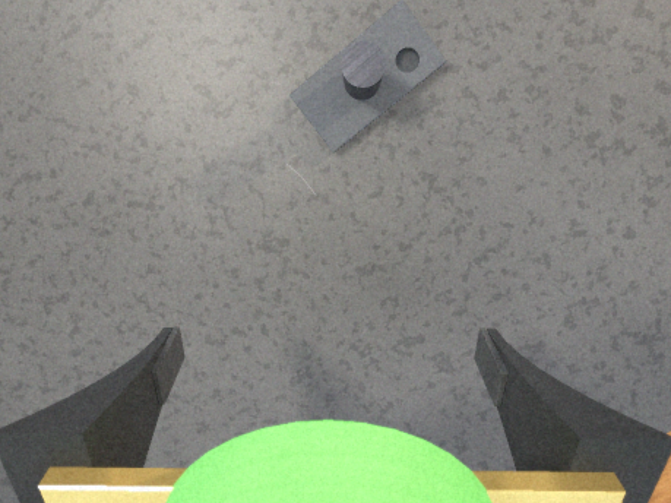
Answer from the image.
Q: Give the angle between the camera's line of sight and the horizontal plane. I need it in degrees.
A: approx. 79°
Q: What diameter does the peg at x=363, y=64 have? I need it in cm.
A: approx. 1.8 cm
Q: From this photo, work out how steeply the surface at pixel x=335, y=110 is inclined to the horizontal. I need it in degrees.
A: approx. 0°
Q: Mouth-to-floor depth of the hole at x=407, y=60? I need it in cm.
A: approx. 0.6 cm
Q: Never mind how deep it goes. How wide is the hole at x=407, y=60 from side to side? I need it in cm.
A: approx. 1.1 cm
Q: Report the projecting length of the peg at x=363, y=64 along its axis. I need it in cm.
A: approx. 3.9 cm
